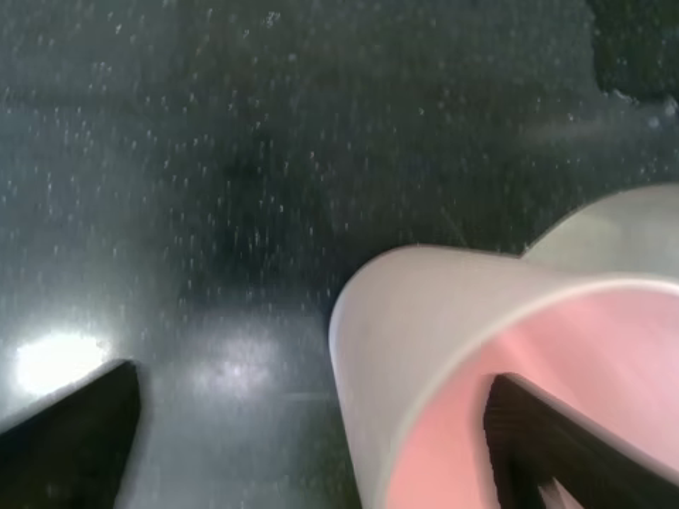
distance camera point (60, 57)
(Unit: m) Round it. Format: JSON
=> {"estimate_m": 0.11}
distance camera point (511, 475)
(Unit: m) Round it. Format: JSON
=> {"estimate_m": 0.10}
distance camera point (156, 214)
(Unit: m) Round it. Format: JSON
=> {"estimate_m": 0.13}
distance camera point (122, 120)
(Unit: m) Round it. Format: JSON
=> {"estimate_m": 0.12}
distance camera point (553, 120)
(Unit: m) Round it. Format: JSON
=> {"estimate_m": 0.16}
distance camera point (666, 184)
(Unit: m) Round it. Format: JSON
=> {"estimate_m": 0.18}
